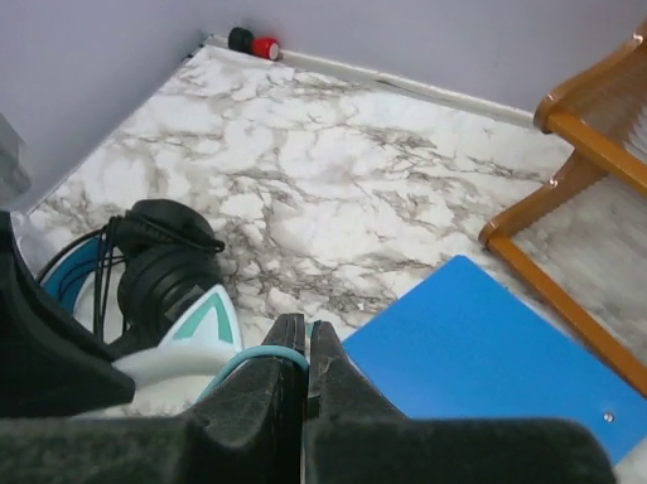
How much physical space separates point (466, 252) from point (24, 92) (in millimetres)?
595

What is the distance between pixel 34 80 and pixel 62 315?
53.0 cm

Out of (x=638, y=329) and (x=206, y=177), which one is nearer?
(x=638, y=329)

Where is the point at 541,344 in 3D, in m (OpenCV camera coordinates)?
(0.196, 0.092, 0.434)

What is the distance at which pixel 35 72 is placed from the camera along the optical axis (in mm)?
660

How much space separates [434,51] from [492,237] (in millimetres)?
282

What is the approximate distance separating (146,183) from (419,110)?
0.370 metres

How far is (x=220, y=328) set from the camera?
0.289 metres

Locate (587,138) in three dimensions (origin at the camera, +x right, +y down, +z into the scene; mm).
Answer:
(201, -79, 375)

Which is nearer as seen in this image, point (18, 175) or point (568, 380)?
point (18, 175)

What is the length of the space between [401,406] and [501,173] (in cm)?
53.9

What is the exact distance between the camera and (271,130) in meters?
0.677

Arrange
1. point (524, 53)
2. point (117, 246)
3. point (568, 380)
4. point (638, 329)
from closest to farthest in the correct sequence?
1. point (568, 380)
2. point (638, 329)
3. point (117, 246)
4. point (524, 53)

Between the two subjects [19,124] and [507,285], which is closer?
[507,285]

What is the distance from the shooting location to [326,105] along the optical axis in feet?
2.261

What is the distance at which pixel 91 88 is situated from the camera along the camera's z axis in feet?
2.411

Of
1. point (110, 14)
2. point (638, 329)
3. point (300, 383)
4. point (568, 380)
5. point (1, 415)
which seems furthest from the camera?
point (110, 14)

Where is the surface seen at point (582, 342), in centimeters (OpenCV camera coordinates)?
(23.4, 9.1, 43.5)

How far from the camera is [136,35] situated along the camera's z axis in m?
0.768

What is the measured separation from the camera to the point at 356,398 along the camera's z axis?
0.084m

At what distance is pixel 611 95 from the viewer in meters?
0.410

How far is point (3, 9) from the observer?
1.986 feet
